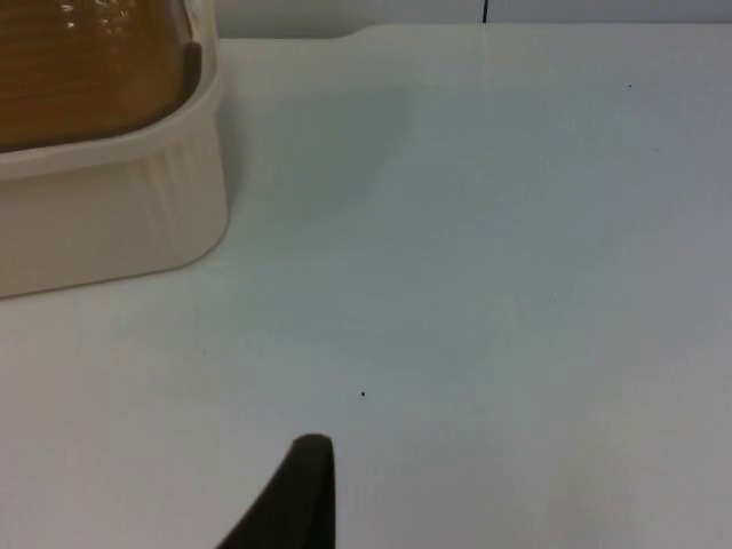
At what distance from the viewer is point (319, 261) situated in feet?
1.716

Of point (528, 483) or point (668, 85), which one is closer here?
point (528, 483)

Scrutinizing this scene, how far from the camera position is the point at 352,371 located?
460mm

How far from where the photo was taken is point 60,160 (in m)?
0.398

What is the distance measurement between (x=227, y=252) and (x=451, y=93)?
0.272m

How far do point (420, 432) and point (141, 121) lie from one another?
252 mm

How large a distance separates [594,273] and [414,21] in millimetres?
368

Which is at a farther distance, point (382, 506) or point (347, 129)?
point (347, 129)

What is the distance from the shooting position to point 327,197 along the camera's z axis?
568 millimetres

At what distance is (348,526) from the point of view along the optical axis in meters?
0.395

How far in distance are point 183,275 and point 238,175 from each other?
11.4 centimetres

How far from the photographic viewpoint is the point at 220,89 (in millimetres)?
450

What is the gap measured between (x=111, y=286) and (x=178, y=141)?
5.57 inches

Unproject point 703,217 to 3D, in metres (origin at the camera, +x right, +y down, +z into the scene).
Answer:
(0.262, -0.059, 0.543)

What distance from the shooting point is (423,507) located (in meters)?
0.401

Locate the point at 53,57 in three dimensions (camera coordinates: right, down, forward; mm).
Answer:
(-174, -133, 394)

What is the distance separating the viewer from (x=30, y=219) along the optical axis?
439mm

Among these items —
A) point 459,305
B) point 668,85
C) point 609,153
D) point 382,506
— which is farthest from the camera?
point 668,85

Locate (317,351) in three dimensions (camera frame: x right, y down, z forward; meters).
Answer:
(-0.032, 0.039, 0.471)

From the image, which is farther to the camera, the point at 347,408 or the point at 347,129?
the point at 347,129

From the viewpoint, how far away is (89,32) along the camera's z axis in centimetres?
39.6

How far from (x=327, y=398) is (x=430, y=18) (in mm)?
461

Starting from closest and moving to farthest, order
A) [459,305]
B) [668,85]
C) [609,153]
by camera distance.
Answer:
[459,305] < [609,153] < [668,85]
